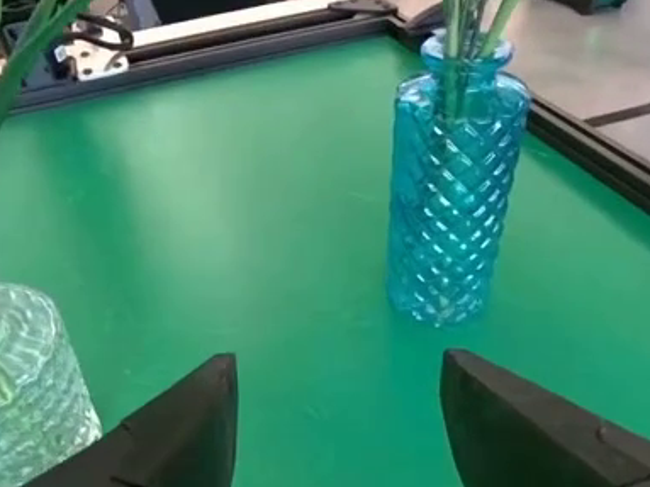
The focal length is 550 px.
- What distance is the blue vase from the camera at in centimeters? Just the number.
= 22.0
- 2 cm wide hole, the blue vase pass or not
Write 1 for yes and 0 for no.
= 0
